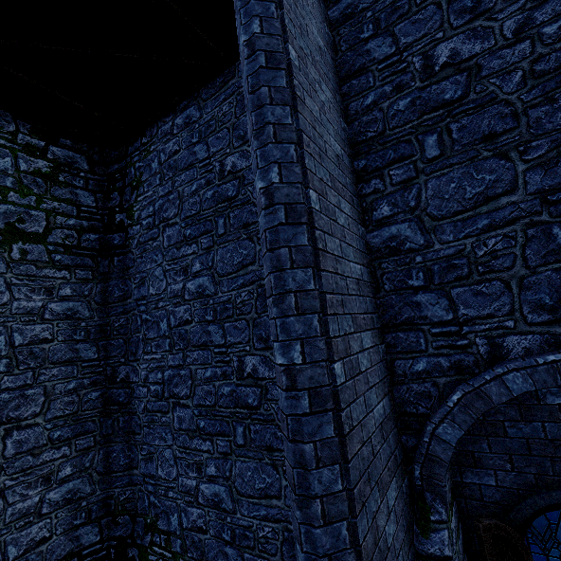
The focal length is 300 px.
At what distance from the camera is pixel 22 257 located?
5.99 m

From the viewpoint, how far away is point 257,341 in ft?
15.8

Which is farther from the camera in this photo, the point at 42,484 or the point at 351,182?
the point at 42,484

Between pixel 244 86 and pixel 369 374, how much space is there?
3.11 meters

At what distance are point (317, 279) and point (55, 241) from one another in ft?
21.3

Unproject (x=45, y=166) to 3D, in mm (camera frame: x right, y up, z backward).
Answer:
(-5047, 2460, -6651)

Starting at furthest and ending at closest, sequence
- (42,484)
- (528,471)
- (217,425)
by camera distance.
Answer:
(42,484)
(217,425)
(528,471)

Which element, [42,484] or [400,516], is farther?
[42,484]

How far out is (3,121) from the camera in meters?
6.17

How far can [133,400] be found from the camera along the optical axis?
6.47m

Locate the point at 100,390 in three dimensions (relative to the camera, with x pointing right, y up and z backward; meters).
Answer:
(-3.84, -2.37, -6.57)

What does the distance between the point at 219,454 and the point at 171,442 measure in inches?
47.7

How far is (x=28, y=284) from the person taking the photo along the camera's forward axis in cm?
599

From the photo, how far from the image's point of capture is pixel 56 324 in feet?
20.5

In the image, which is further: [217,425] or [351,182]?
[217,425]

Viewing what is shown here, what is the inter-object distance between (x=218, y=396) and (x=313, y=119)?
4389mm

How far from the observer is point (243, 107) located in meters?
5.40

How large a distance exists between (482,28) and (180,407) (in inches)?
278

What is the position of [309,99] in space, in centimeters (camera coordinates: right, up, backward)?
(30, 185, -310)

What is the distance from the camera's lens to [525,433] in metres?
3.44

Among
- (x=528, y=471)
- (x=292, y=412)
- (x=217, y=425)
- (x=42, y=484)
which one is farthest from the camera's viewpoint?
(x=42, y=484)

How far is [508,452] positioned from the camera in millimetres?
3514

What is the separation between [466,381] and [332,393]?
183cm
